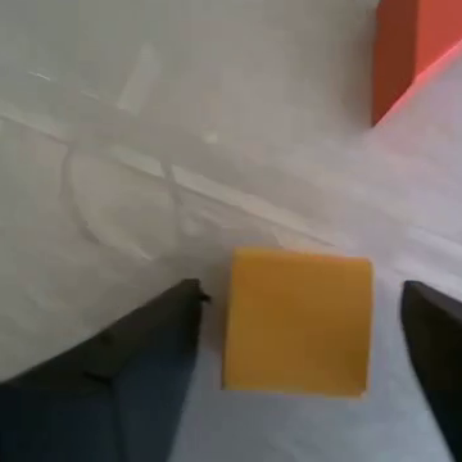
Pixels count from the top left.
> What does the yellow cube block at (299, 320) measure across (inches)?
1.2 in
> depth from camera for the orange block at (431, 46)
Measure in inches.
3.8 in
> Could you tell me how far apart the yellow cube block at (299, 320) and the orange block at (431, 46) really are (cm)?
7.0 cm
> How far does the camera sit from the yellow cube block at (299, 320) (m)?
0.088 m
